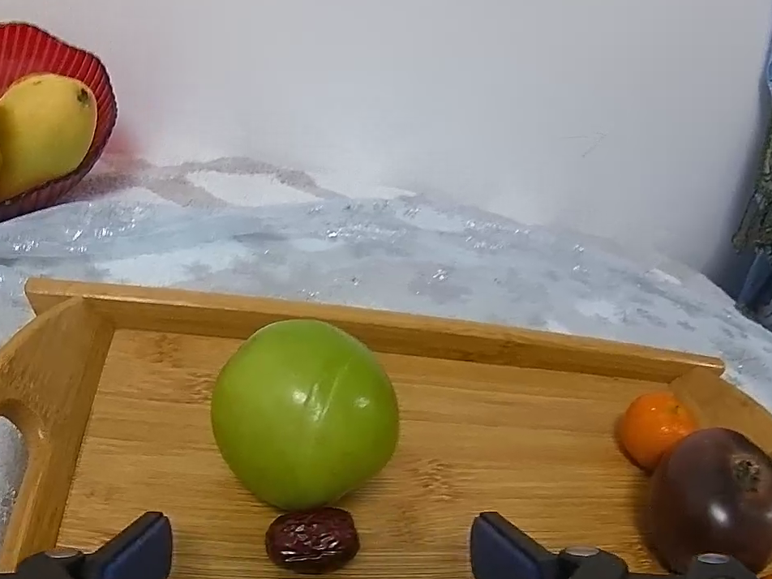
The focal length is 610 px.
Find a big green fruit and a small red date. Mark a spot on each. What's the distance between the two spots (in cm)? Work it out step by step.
Big green fruit: at (305, 421), depth ≈ 17.4 cm
Small red date: at (310, 541), depth ≈ 17.9 cm
Offset across the image ≈ 3.7 cm
Depth offset = 17.9 - 17.4 = 0.5 cm
Total distance = sqrt(offset across the image^2 + depth offset^2) = sqrt(3.7^2 + 0.5^2) = 3.7 cm
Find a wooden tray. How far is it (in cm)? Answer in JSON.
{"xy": [62, 383], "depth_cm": 21.5}
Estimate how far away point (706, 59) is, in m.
0.509
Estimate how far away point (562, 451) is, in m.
0.254
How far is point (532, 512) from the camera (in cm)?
22.3
